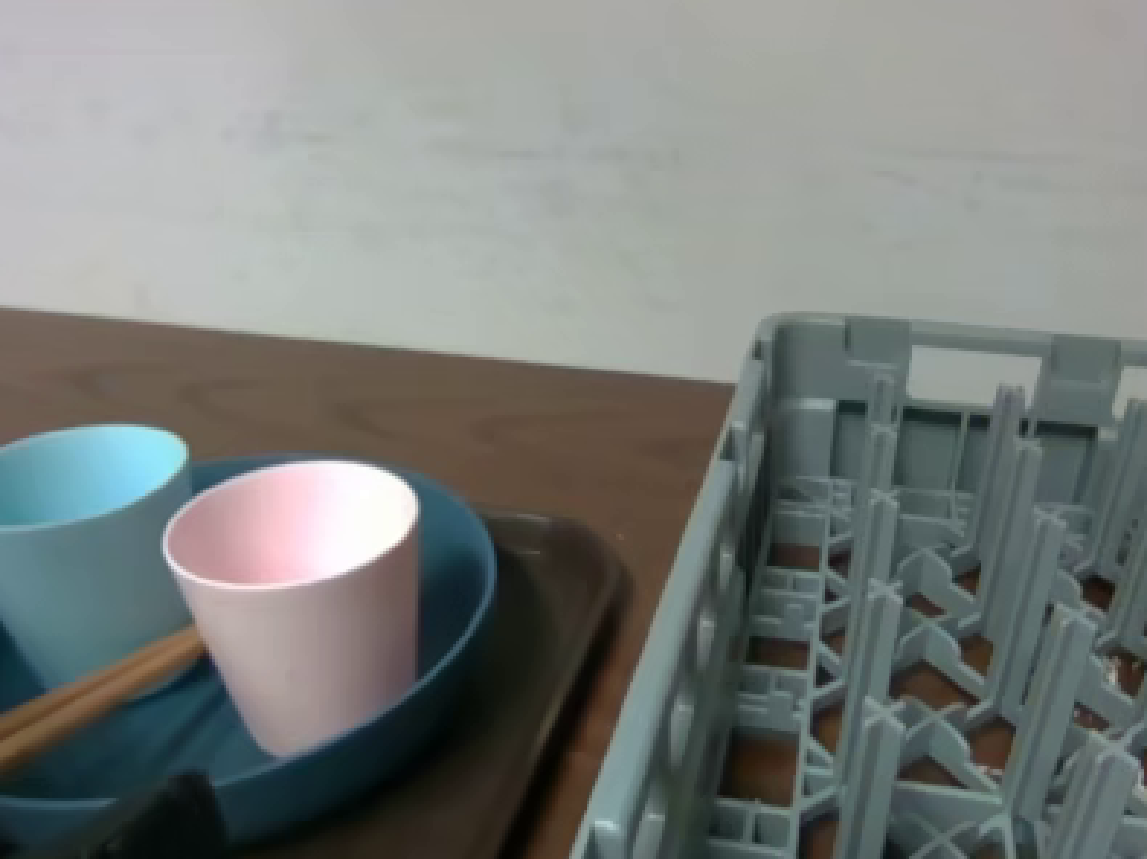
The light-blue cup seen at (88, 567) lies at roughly 0.296 m from the camera.
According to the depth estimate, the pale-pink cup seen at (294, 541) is 0.324 m from the camera.
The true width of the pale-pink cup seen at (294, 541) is 0.069 m.
